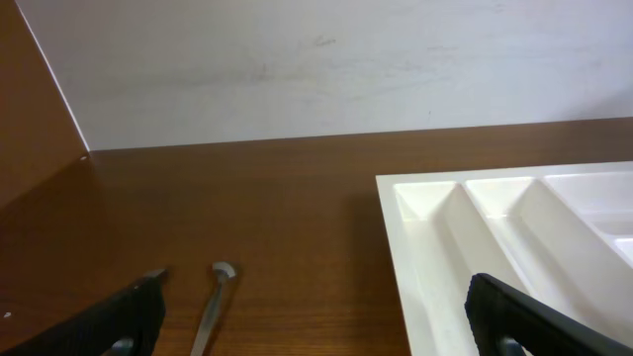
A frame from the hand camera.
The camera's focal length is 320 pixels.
> between the point at 458,147 and the container located at 425,258 which is further from camera
point at 458,147
> between the spoon located at 214,303 and the point at 125,66 which is further from camera
point at 125,66
> between the point at 511,184 and the point at 338,325 which is further from camera
point at 511,184
> between the point at 262,292 and the point at 410,160 which is further from camera
point at 410,160
> I'm checking: the point at 137,221 further than 21 cm from the camera? Answer yes or no.
Yes
